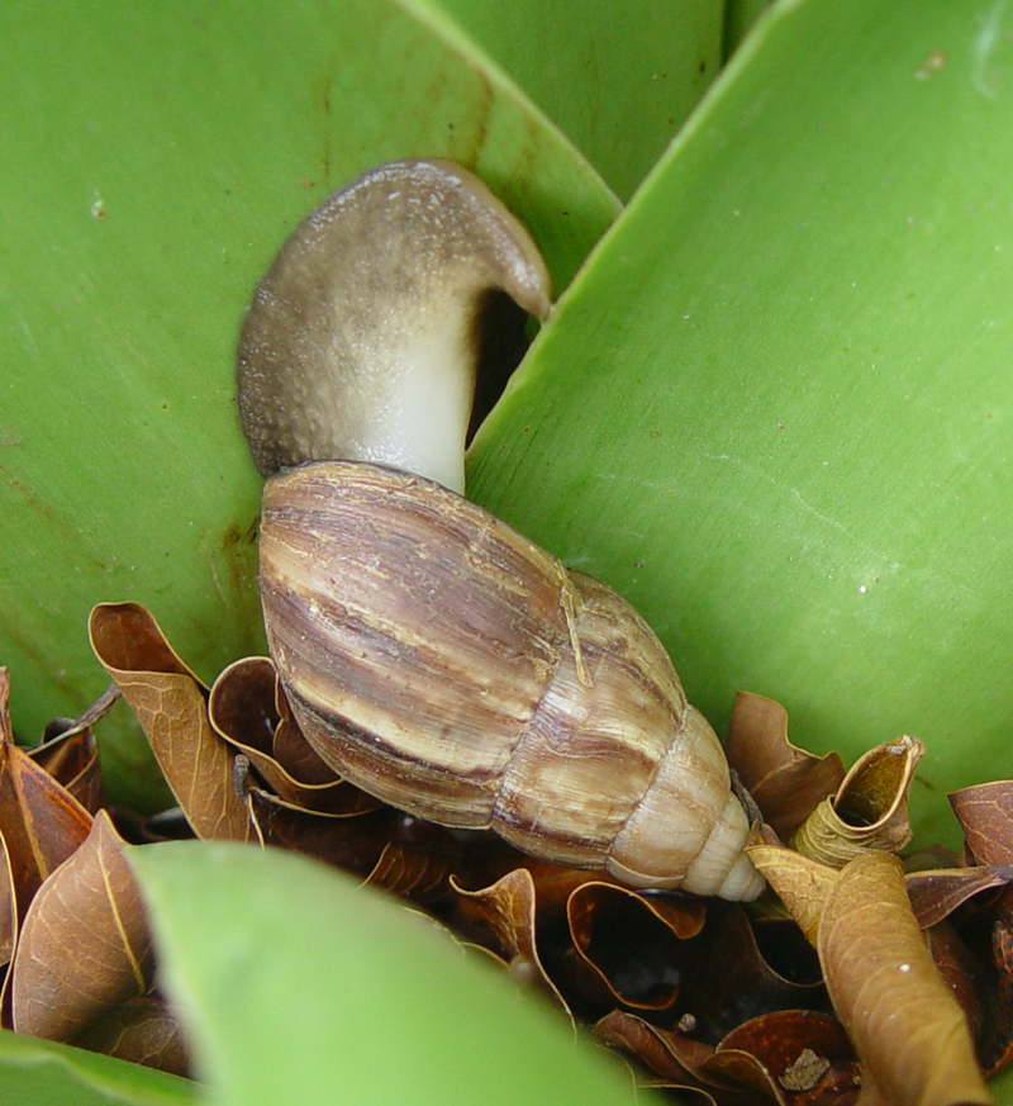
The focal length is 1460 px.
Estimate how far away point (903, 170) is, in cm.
14.8
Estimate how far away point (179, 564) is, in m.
0.185
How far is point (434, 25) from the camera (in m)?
0.147
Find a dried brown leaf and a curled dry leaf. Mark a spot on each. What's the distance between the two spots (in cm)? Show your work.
Dried brown leaf: pixel (894, 990), depth ≈ 15.0 cm
Curled dry leaf: pixel (90, 958), depth ≈ 16.3 cm
Gap in the image plane ≈ 8.6 cm
Depth gap = 16.3 − 15.0 = 1.3 cm
Distance = √(gap in the image plane² + depth gap²) = √(8.6² + 1.3²) = 8.7 cm
